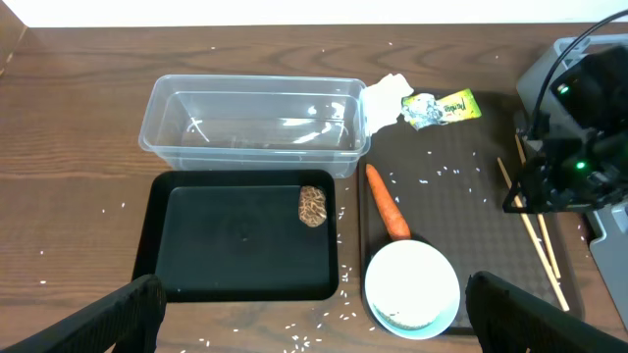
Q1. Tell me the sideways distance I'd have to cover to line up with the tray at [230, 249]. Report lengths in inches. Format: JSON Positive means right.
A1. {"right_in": -5.0}

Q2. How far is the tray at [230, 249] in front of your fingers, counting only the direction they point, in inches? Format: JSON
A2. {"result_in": 11.9}

